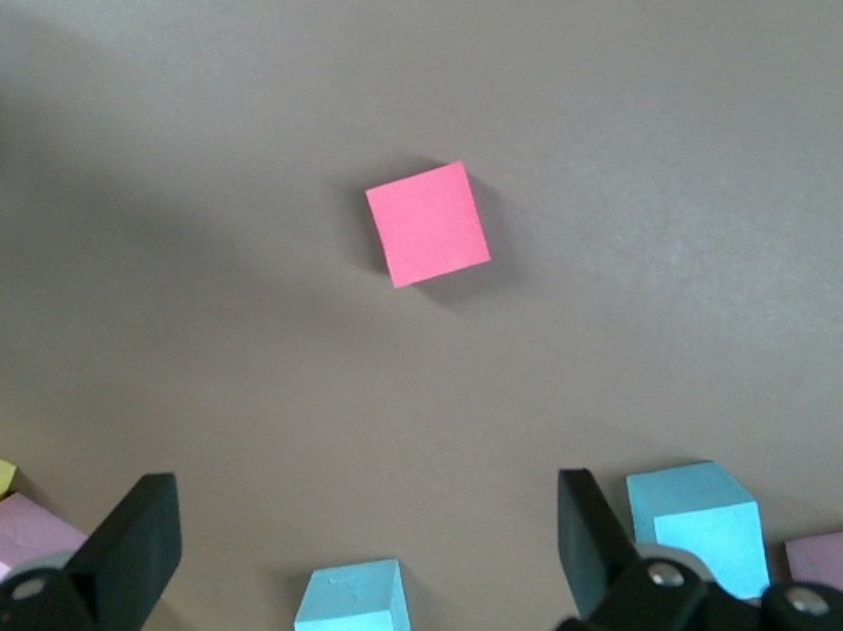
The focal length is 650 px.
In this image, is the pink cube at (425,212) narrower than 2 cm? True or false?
false
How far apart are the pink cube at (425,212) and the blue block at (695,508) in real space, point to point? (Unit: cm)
23.9 cm
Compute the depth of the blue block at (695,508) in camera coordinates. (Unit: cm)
38.1 cm
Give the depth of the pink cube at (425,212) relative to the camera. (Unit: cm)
37.4 cm
